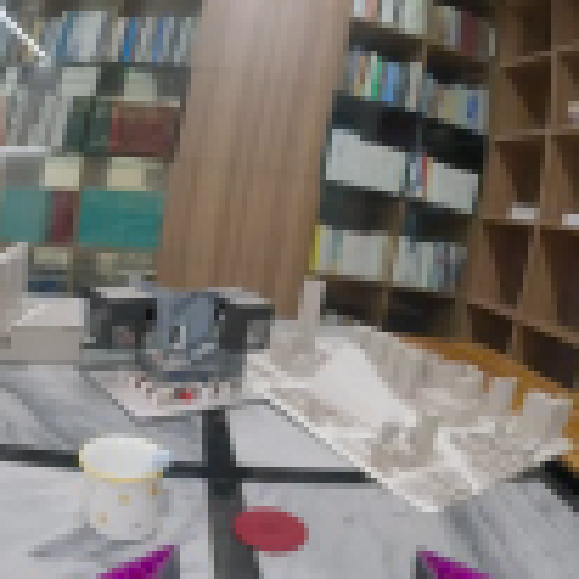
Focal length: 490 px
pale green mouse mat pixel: can't see any pale green mouse mat
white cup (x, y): (126,480)
